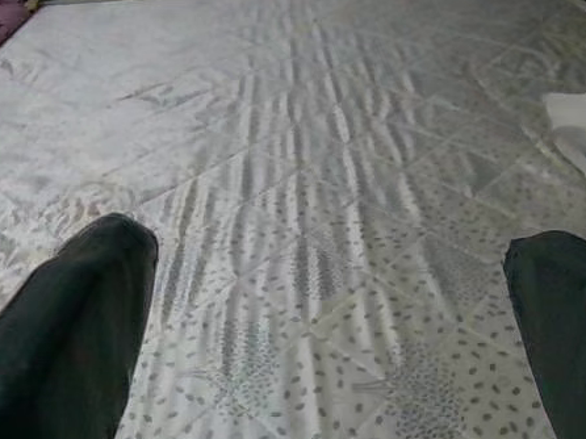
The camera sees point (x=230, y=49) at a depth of 105.8 cm.
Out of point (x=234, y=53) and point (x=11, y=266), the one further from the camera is point (x=234, y=53).
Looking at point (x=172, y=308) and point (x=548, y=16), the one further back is point (x=548, y=16).
